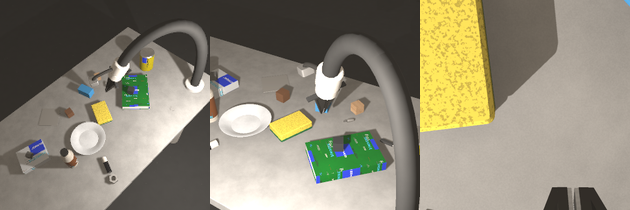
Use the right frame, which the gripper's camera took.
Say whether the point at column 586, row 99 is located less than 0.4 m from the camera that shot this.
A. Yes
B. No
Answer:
A
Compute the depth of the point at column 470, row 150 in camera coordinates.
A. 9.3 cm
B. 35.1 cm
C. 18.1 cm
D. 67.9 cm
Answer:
C
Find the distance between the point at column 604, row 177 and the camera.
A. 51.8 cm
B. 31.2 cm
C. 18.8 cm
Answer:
C
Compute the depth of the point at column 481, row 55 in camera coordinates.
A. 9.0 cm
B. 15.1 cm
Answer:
B
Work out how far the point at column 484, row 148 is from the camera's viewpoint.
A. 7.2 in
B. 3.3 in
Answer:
A
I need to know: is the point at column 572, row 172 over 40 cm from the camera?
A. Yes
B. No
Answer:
B
